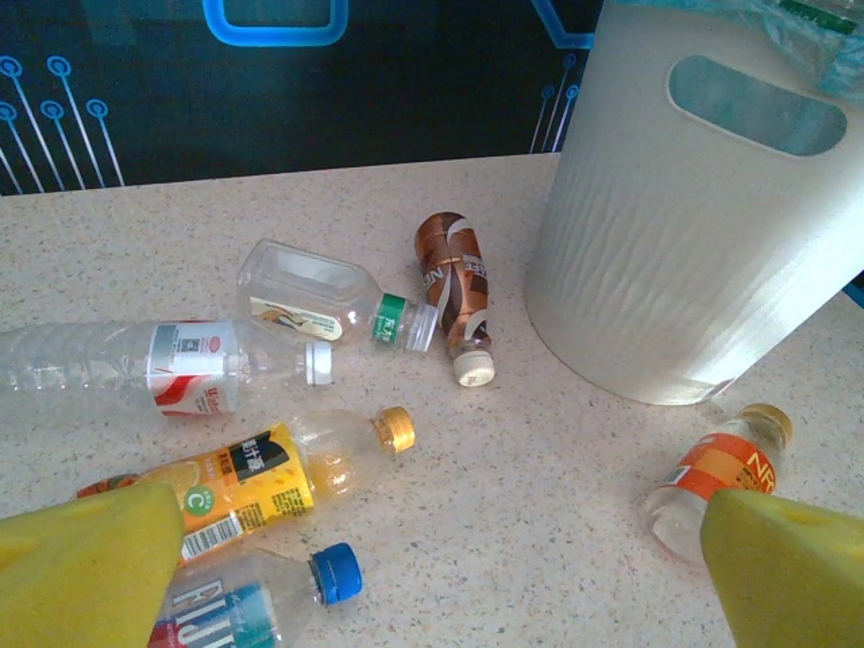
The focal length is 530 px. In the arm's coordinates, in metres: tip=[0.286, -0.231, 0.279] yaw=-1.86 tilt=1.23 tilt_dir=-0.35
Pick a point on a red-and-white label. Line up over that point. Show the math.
Red-and-white label: pixel (176, 365)
Spot straight below the gripper: below the picture
Error right in the picture ≈ -0.144 m
Error up in the picture ≈ 0.177 m
Picture right, in the arm's axes = (cos(yaw), sin(yaw)) = (cos(-1.86), sin(-1.86)) = (-0.285, -0.958)
Picture up, in the arm's axes = (-sin(yaw), cos(yaw)) = (0.958, -0.285)
Move = error right · picture right + error up · picture up = -0.144 · (-0.285, -0.958) + 0.177 · (0.958, -0.285) = (0.211, 0.088) m
Target = tip + move = (0.286, -0.231) + (0.211, 0.088) = (0.497, -0.143) m
Length of the move = √(0.211² + 0.088²) = 0.229 m
Lined up already (within 0.02 m)? 0.229 ≥ 0.02, so no
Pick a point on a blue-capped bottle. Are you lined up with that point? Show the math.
Blue-capped bottle: pixel (257, 601)
Spot straight below the gripper: below the picture
Error right in the picture ≈ -0.058 m
Error up in the picture ≈ 0.039 m
Picture right, in the arm's axes = (cos(yaw), sin(yaw)) = (cos(-1.86), sin(-1.86)) = (-0.285, -0.958)
Picture up, in the arm's axes = (-sin(yaw), cos(yaw)) = (0.958, -0.285)
Move = error right · picture right + error up · picture up = -0.058 · (-0.285, -0.958) + 0.039 · (0.958, -0.285) = (0.054, 0.044) m
Target = tip + move = (0.286, -0.231) + (0.054, 0.044) = (0.340, -0.187) m
Length of the move = √(0.054² + 0.044²) = 0.070 m
Lined up (within 0.02 m)? 0.070 ≥ 0.02, so no
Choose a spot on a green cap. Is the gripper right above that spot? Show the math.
Green cap: pixel (389, 319)
Spot straight below the gripper: below the picture
Error right in the picture ≈ -0.004 m
Error up in the picture ≈ 0.256 m
Picture right, in the arm's axes = (cos(yaw), sin(yaw)) = (cos(-1.86), sin(-1.86)) = (-0.285, -0.958)
Picture up, in the arm's axes = (-sin(yaw), cos(yaw)) = (0.958, -0.285)
Move = error right · picture right + error up · picture up = -0.004 · (-0.285, -0.958) + 0.256 · (0.958, -0.285) = (0.246, -0.069) m
Target = tip + move = (0.286, -0.231) + (0.246, -0.069) = (0.532, -0.300) m
Length of the move = √(0.246² + (-0.069)²) = 0.255 m
Lined up (within 0.02 m)? 0.255 ≥ 0.02, so no
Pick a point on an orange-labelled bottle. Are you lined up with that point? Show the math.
Orange-labelled bottle: pixel (716, 473)
Spot straight below the gripper: below the picture
Error right in the picture ≈ 0.224 m
Error up in the picture ≈ 0.132 m
Picture right, in the arm's axes = (cos(yaw), sin(yaw)) = (cos(-1.86), sin(-1.86)) = (-0.285, -0.958)
Picture up, in the arm's axes = (-sin(yaw), cos(yaw)) = (0.958, -0.285)
Move = error right · picture right + error up · picture up = 0.224 · (-0.285, -0.958) + 0.132 · (0.958, -0.285) = (0.063, -0.252) m
Target = tip + move = (0.286, -0.231) + (0.063, -0.252) = (0.349, -0.483) m
Length of the move = √(0.063² + (-0.252)²) = 0.260 m
Lined up (within 0.02 m)? 0.260 ≥ 0.02, so no
